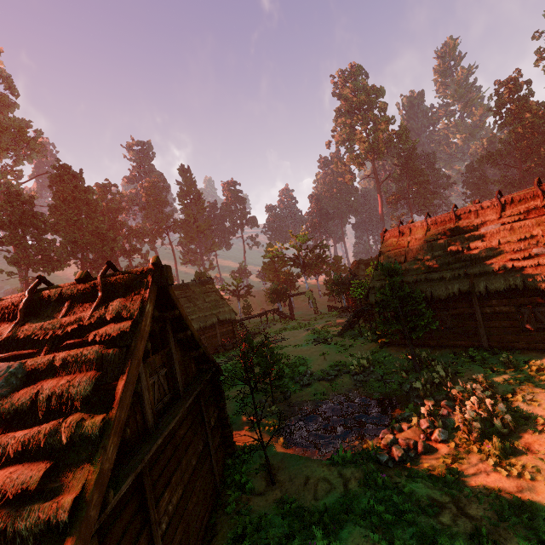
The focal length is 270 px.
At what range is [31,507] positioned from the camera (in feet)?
12.8

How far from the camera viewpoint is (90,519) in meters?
3.91

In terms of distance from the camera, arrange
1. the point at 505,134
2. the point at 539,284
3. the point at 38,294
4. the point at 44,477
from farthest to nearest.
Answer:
the point at 505,134 → the point at 539,284 → the point at 38,294 → the point at 44,477

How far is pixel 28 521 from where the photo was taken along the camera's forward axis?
3.79m

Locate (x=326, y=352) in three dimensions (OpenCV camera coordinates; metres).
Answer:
(4.11, 6.05, 20.70)

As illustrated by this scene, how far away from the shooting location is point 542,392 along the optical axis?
10.2 metres

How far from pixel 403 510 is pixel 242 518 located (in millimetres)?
4537

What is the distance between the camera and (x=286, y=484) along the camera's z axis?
9438 millimetres

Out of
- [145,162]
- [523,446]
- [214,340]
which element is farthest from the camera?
[145,162]

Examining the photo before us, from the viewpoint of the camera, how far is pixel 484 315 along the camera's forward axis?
14.2m

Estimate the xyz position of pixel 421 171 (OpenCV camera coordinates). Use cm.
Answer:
(3489, -2356, 6362)

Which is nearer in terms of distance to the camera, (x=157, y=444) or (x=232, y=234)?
(x=157, y=444)

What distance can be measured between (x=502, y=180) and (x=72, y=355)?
79.6m

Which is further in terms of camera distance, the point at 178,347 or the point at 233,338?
the point at 233,338

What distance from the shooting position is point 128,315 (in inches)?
254

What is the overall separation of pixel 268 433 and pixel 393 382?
742 centimetres

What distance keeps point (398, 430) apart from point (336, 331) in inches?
582

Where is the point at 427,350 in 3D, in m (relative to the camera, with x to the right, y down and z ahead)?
(9.22, 4.62, 16.17)

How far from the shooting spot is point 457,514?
22.3 ft

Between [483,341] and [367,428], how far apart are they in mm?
7907

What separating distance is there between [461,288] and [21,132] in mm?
67107

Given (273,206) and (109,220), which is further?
(273,206)

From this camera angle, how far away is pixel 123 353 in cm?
581
